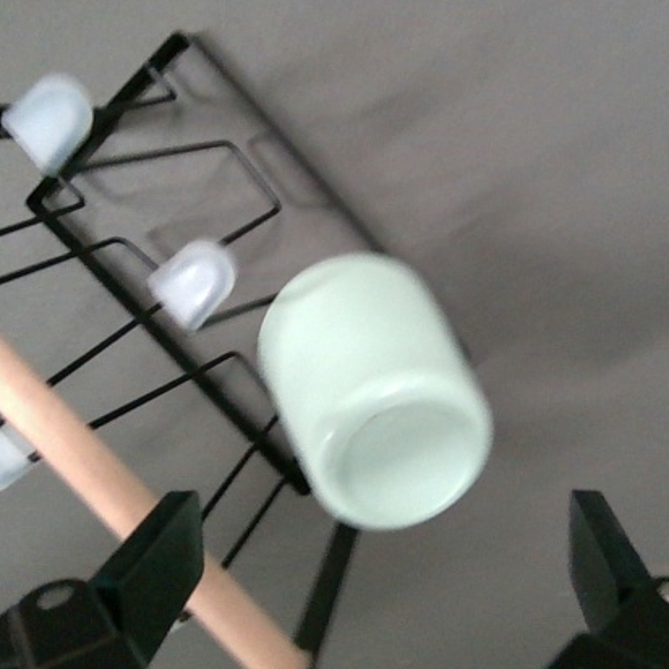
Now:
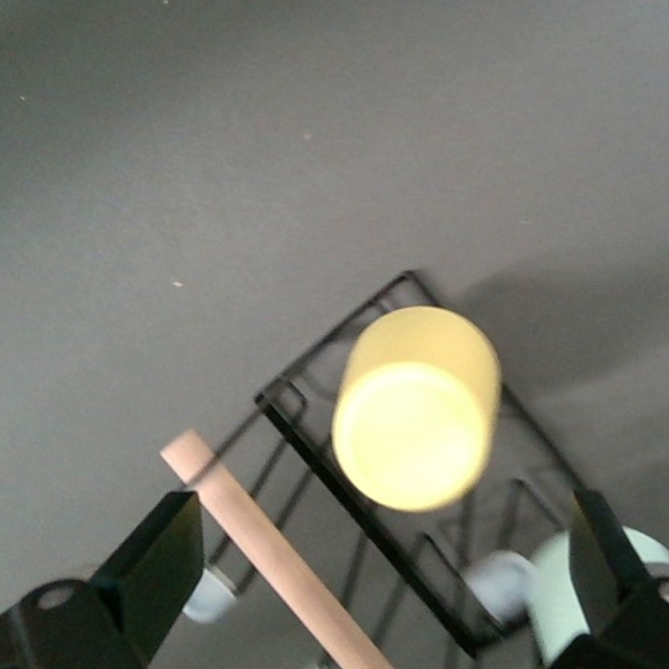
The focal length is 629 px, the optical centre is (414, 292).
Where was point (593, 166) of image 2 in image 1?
out of view
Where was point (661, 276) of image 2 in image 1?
[479, 22]
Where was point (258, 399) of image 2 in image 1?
[34, 207]
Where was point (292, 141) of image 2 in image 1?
out of view
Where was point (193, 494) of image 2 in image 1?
on the gripper
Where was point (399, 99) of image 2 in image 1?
out of view
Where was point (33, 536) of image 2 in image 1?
out of view
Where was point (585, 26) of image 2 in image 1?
out of view
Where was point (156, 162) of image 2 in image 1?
out of view
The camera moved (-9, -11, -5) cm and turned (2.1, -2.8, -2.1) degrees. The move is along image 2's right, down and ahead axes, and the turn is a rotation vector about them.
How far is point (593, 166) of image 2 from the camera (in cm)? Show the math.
Same point in image 1: out of view, so can't triangulate
Depth ≈ 34.9 cm
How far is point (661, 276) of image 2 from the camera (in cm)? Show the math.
Same point in image 1: (479, 22)
Lens distortion: small
Without the rotation = (479, 22) rotated by (-2.1, 2.8, 2.1) degrees = (518, 50)
Parallax in y = 50 − 276 = -226 px
Pixels from centre = 50 − 292 = -242 px
Depth = (focal length × move down − pixels from centre × move ahead) ÷ parallax = (629 × (-11) − (-242) × (-5)) ÷ (-226) = (-6919 − 1210) ÷ (-226) = -8129 ÷ (-226) = 36.0 cm
